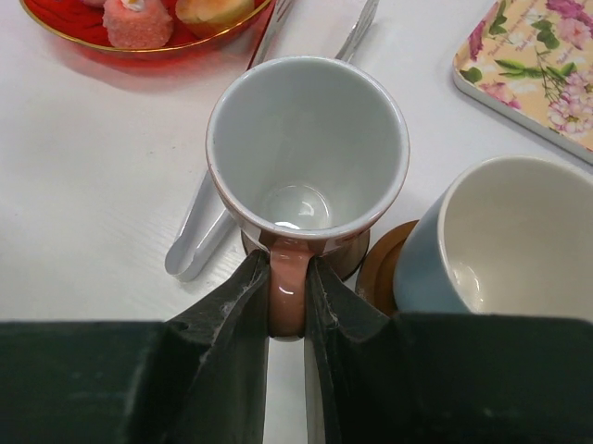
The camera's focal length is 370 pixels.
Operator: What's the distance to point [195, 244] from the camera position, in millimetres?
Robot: 251 millimetres
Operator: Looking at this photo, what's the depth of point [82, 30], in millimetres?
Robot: 315 millimetres
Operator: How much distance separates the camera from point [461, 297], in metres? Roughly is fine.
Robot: 0.13 metres
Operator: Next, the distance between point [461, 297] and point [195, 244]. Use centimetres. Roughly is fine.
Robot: 18 centimetres
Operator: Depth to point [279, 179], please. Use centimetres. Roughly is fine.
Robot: 17 centimetres
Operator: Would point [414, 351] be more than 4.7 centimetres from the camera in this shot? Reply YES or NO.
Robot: NO
